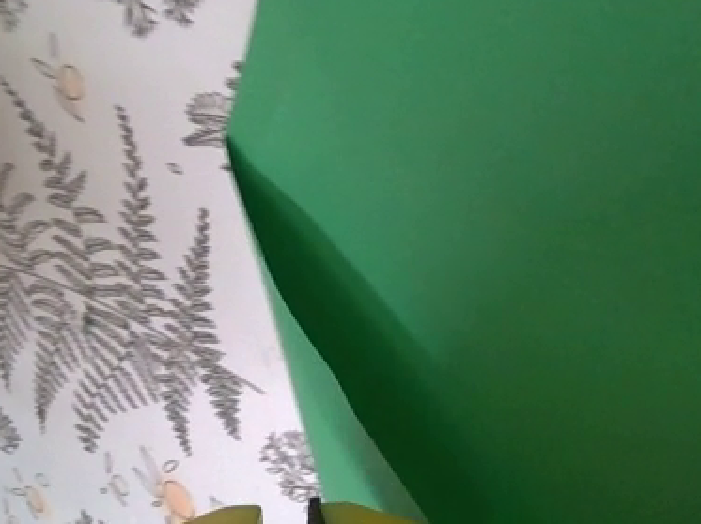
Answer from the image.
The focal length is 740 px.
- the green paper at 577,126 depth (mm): 87
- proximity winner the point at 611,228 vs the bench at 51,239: point at 611,228
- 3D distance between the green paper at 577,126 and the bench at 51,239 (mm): 132
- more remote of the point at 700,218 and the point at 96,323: point at 96,323
